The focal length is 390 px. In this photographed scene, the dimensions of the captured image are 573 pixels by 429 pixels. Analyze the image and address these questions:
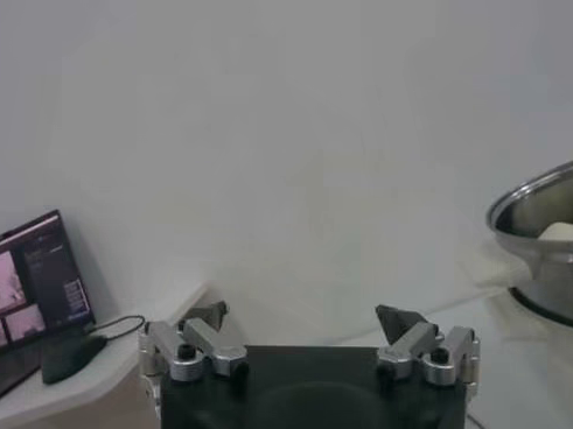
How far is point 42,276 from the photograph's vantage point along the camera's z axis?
82.4 centimetres

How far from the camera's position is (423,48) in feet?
2.079

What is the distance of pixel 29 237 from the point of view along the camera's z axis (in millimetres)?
824

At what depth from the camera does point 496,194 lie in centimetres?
65.1

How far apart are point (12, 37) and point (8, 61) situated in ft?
0.155

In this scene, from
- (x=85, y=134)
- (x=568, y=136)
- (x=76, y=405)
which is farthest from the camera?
(x=85, y=134)

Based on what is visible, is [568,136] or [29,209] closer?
[568,136]

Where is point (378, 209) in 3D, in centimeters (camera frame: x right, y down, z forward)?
(16.7, -0.9, 69.6)

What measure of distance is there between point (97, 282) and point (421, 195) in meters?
0.700

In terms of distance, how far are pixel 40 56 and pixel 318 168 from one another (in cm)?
61.4

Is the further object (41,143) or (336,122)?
(41,143)

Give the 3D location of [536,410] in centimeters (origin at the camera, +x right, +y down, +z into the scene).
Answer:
(27.6, 21.7, 41.8)

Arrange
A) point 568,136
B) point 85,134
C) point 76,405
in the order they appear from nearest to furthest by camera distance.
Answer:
point 76,405 → point 568,136 → point 85,134

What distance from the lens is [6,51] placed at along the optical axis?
793mm

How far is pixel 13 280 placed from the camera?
0.843 metres

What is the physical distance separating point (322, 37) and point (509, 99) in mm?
326

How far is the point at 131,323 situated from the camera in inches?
26.92

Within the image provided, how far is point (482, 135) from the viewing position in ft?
2.094

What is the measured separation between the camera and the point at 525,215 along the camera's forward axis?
43.1cm

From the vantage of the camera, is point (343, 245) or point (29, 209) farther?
point (29, 209)

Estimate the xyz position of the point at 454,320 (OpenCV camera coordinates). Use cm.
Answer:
(28.7, 18.0, 65.1)

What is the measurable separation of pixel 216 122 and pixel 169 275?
32.9 centimetres

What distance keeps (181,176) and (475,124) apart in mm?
544
